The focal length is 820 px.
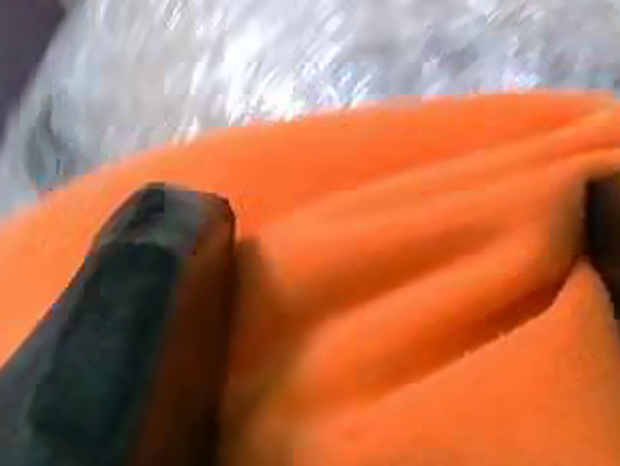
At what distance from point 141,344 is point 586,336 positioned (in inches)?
1.87

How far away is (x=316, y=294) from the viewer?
9.4 centimetres

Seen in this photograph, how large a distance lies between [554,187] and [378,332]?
1.18 inches

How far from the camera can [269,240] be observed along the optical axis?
99 mm

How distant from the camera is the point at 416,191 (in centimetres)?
10.3

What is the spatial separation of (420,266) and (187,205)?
0.027 meters

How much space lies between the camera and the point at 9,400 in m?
0.066

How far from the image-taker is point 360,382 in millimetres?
87

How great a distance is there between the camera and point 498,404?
0.082 m

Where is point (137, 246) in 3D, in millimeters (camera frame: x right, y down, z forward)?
(-16, 1, 80)

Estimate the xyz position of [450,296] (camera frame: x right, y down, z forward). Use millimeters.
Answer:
(16, 7, 91)

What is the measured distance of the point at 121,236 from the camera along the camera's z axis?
83 mm

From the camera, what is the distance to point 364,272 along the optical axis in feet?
0.309

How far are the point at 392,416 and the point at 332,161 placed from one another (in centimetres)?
4.4

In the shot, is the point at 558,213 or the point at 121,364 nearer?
the point at 121,364

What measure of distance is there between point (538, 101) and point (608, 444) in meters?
0.054

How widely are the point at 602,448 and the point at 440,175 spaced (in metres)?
0.040

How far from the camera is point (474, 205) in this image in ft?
0.321

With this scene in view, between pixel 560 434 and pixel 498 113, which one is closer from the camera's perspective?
pixel 560 434

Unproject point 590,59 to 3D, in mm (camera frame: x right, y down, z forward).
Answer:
(55, -34, 153)
